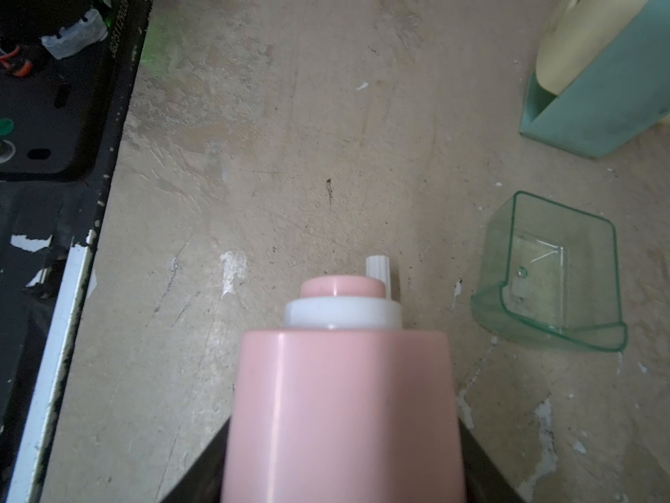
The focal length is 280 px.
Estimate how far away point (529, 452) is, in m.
0.13
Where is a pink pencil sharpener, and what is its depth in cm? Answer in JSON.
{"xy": [342, 392], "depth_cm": 5.8}
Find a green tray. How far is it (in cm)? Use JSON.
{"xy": [557, 278], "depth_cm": 15.7}
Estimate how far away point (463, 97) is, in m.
0.19
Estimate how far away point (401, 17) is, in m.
0.20
